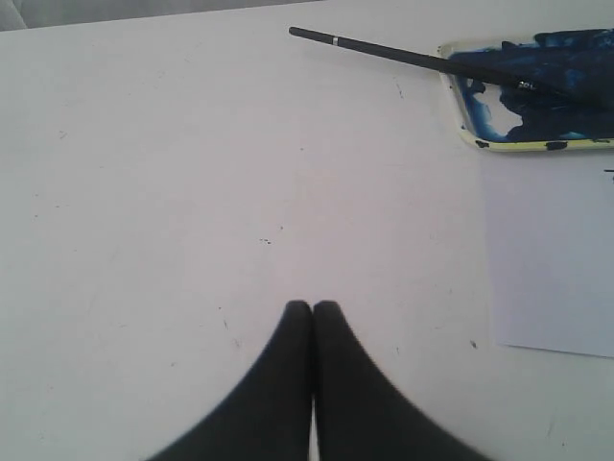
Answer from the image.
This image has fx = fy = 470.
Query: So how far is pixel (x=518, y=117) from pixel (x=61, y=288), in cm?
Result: Approximately 38 cm
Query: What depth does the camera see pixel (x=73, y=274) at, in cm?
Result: Approximately 33 cm
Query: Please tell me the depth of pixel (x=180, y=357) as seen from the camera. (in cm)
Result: Approximately 27 cm
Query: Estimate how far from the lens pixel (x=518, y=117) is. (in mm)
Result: Approximately 409 mm
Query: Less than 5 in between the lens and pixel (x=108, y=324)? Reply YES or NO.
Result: NO
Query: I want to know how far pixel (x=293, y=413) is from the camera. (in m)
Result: Approximately 0.07 m
